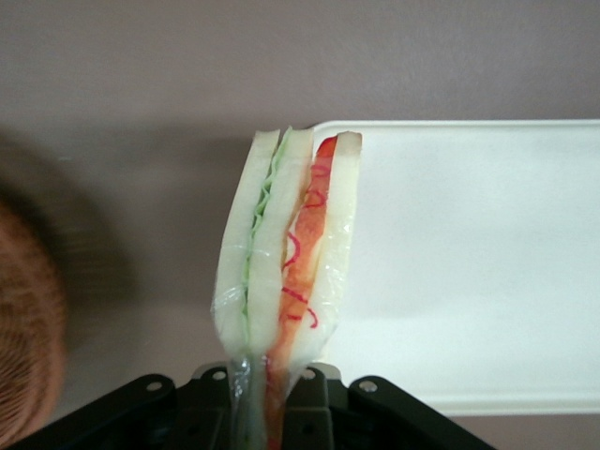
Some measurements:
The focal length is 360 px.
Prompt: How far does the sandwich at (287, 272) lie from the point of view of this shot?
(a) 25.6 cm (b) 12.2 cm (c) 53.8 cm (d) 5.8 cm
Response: b

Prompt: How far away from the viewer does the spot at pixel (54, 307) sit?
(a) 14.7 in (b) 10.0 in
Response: b

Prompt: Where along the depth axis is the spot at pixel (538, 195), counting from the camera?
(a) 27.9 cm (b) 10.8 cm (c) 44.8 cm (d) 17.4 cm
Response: a

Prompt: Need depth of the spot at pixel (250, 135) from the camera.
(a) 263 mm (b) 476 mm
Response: a

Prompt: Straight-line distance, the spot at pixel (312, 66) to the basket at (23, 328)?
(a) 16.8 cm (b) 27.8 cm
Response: b

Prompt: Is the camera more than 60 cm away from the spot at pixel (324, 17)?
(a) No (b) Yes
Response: a

